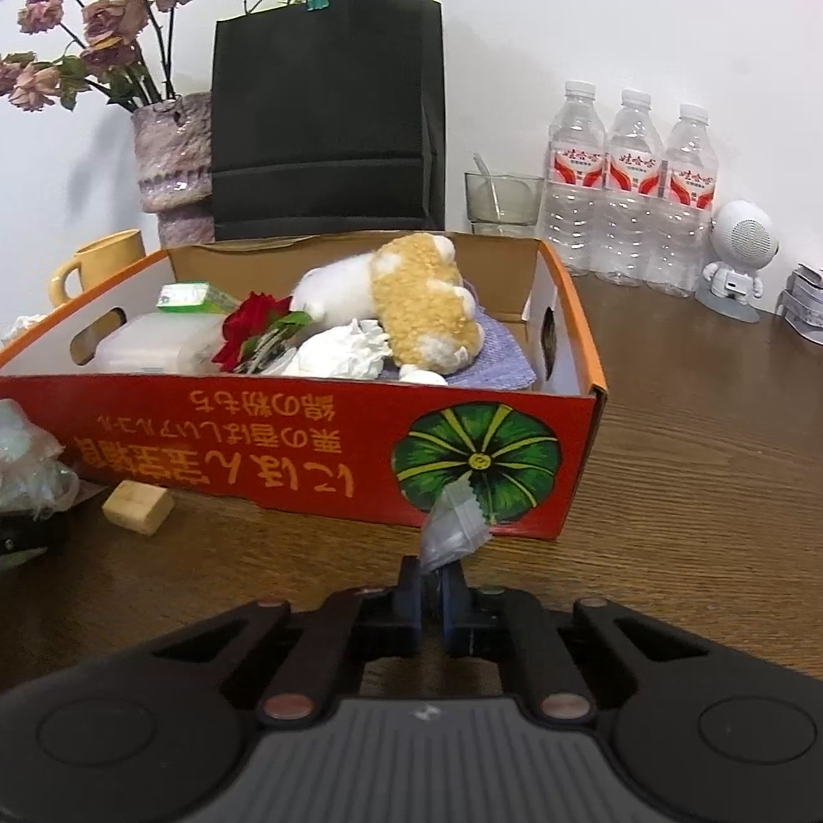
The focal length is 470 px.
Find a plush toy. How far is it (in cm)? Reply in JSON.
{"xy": [426, 309], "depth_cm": 25.1}
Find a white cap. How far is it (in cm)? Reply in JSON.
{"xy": [693, 113], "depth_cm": 33.3}
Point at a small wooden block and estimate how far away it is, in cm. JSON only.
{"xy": [137, 507], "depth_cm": 18.4}
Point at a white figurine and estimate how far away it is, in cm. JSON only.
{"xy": [742, 235], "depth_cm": 37.1}
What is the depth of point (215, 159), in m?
0.41
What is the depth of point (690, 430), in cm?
25.3
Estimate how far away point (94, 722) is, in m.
0.04
